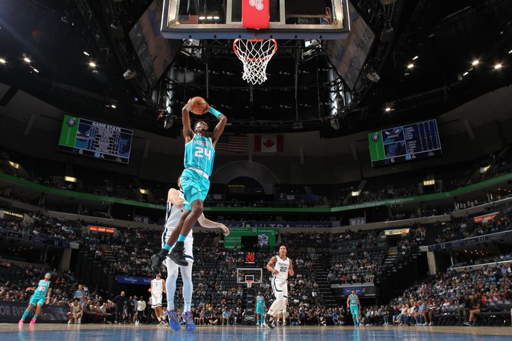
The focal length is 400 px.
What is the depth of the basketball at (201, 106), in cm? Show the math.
Edge pixels: (200, 96), (200, 115)
Physical size ≈ 28.1 cm
Size in the image = 115 − 96 = 19 px
Distance = focal length × physical size / size in the image = 400 × 28.1 / 19 = 591.6 cm
